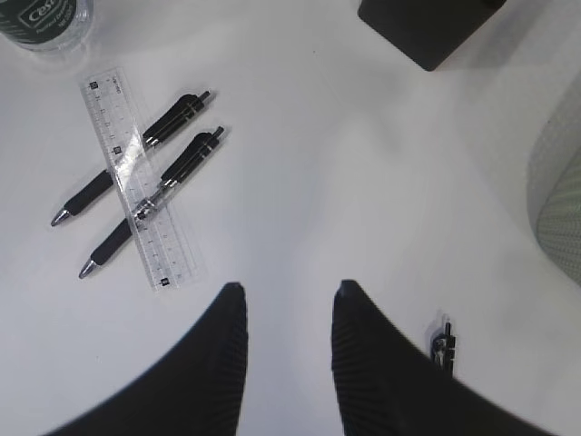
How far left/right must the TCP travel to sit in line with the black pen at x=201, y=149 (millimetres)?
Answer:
60 to the left
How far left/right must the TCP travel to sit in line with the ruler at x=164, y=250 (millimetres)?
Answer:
88 to the left
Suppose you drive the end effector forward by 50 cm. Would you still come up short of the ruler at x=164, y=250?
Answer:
no
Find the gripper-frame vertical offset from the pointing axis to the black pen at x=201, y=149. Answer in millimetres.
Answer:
28 down
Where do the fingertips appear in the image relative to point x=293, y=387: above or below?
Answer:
above
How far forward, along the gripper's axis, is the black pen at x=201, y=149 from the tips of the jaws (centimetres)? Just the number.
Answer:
22
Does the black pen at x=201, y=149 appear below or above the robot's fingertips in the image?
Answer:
above
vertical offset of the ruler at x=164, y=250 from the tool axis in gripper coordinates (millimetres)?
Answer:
96 down
